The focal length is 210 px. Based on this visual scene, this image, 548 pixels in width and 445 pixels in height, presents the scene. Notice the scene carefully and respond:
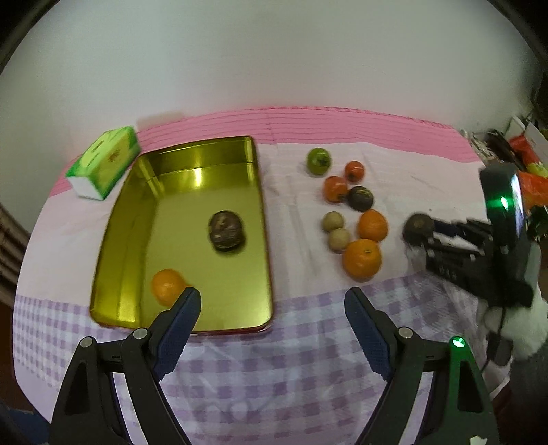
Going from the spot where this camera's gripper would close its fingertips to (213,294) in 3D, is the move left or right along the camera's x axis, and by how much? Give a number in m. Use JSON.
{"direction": "left", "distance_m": 0.059}

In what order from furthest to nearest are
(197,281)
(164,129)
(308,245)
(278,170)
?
(164,129)
(278,170)
(308,245)
(197,281)

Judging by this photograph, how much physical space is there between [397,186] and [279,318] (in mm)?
261

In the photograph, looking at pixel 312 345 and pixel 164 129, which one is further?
pixel 164 129

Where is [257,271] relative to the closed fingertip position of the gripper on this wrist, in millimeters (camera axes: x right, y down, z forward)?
(-16, 5, 83)

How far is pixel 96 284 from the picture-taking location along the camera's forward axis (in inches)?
5.90

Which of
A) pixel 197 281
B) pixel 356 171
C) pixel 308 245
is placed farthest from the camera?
pixel 356 171

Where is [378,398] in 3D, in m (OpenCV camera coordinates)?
(0.098, 0.155, 0.132)

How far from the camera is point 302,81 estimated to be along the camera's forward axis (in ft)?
1.198

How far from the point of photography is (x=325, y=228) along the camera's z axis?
23.1 centimetres

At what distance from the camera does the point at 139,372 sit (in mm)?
48

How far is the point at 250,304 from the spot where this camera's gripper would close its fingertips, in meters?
0.076

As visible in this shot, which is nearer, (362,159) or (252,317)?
(252,317)

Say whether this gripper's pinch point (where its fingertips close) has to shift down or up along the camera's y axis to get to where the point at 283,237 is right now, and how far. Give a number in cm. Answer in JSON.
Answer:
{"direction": "up", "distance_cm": 2.9}

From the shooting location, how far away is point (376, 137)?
362mm

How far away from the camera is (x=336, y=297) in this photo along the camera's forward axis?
196mm

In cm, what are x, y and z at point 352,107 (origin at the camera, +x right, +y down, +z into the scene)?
(19.2, -30.0, 42.1)

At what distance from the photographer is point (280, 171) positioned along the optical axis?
29.4 centimetres

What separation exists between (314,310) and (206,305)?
106 mm

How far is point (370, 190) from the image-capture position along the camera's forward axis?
0.277 meters

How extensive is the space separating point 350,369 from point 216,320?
0.444 ft

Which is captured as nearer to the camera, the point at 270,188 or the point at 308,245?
the point at 308,245

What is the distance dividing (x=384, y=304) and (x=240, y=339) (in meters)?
0.149

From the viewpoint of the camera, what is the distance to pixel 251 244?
0.756 ft

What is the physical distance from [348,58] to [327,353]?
0.519 meters

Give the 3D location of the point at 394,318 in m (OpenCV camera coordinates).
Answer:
(0.128, 0.091, 0.182)

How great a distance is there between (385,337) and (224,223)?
178 millimetres
